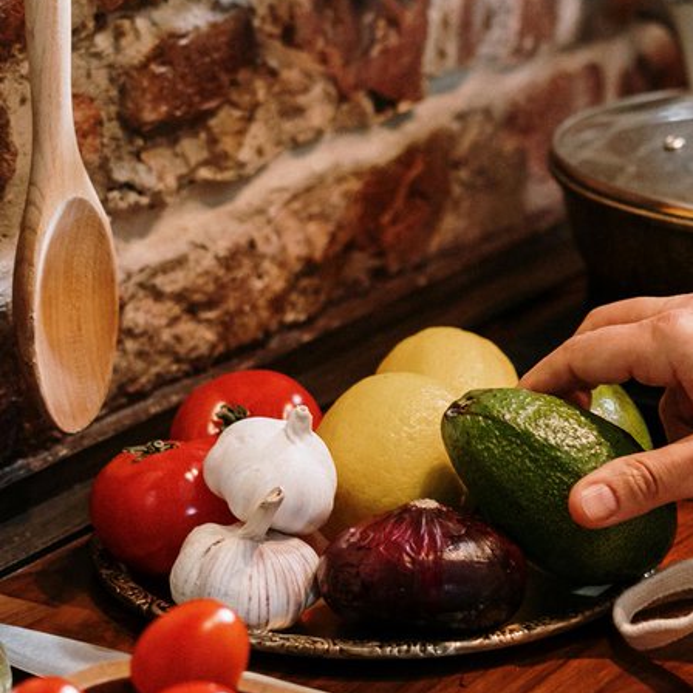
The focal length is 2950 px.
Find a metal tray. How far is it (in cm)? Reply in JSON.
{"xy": [344, 642], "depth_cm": 119.1}
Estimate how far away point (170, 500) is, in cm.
123.6
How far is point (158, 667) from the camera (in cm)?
108.4
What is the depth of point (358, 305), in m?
1.584
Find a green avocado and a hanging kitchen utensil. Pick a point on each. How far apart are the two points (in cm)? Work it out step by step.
Green avocado: pixel (542, 477), depth ~ 122.2 cm
Hanging kitchen utensil: pixel (56, 160), depth ~ 125.9 cm
Offset across the image ~ 24.8 cm
Depth offset = 125.9 - 122.2 = 3.7 cm
Total distance = sqrt(offset across the image**2 + depth offset**2) = sqrt(24.8**2 + 3.7**2) = 25.1 cm
